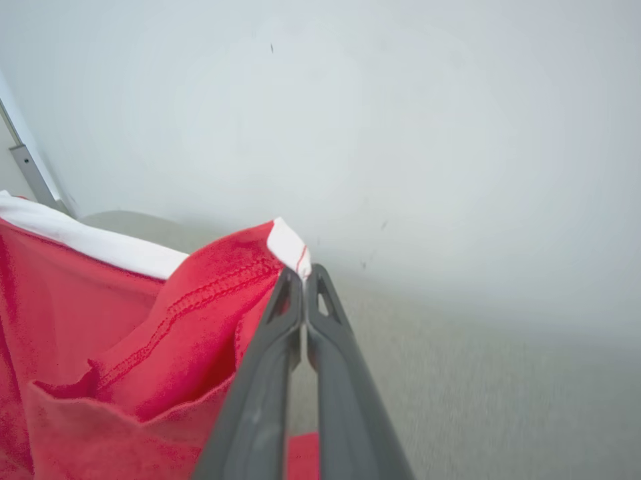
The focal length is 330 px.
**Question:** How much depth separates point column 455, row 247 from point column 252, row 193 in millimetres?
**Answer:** about 149 mm

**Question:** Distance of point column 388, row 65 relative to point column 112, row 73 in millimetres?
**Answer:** about 579 mm

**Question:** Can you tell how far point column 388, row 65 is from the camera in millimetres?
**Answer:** about 391 mm

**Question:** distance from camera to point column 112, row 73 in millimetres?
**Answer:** about 641 mm

